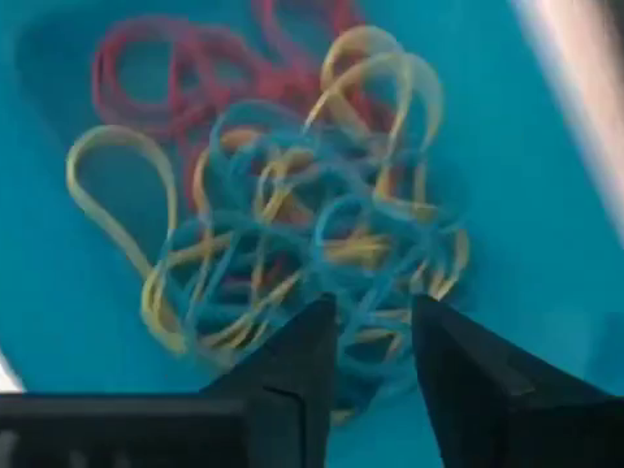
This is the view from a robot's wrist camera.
Input: The teal bin @ 43,274 sits on which side of the fingers, left or right?
Output: Left
Input: How far in front of the end effector tip, along its axis, is the teal bin @ 43,274?
Output: 2.5 cm
